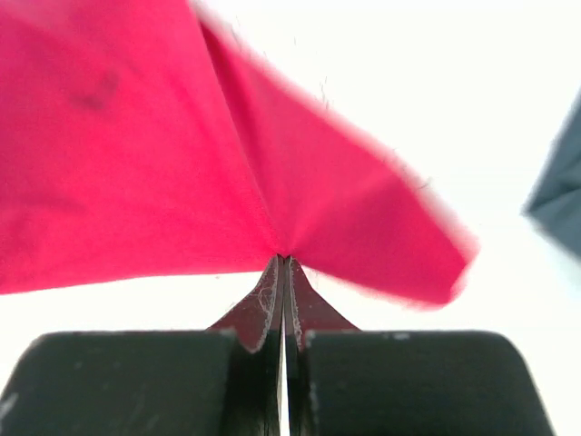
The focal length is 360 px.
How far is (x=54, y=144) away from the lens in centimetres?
23.5

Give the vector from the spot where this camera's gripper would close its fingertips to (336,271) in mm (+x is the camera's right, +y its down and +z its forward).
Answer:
(34, 15, 95)

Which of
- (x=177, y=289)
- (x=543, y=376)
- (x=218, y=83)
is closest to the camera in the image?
(x=218, y=83)

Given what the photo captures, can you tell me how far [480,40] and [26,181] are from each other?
331mm

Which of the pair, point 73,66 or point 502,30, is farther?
point 502,30

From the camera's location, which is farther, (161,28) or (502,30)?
(502,30)

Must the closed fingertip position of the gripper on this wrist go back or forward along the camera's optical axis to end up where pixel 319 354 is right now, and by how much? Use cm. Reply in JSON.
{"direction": "back", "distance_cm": 11.5}

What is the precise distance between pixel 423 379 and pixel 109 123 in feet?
0.843

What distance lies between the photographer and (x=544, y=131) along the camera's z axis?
0.264m

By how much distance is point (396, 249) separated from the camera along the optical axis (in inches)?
9.84

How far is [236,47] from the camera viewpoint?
0.789 ft

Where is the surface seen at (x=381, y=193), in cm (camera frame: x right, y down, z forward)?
(6.6, -1.8, 25.1)

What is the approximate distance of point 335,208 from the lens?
0.239 m

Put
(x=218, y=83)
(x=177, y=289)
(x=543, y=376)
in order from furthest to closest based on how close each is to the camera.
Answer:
(x=543, y=376)
(x=177, y=289)
(x=218, y=83)

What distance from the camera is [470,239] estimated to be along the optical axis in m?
0.267

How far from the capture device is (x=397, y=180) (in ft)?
0.840

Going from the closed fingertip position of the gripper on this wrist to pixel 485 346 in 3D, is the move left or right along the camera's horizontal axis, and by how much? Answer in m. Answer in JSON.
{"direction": "right", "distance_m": 0.020}

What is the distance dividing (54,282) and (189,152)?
0.129 meters

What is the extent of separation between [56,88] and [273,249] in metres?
0.180

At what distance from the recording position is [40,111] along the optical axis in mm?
234

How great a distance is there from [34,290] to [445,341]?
0.283 meters

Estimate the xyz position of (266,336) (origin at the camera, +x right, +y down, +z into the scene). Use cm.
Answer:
(-0.5, 2.4, 7.3)

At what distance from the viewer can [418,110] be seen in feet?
0.839

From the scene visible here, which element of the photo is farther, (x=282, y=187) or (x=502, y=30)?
(x=502, y=30)

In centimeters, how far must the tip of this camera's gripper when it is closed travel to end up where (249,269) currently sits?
9.9

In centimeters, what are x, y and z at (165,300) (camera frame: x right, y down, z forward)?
(-8.8, 5.8, 25.3)
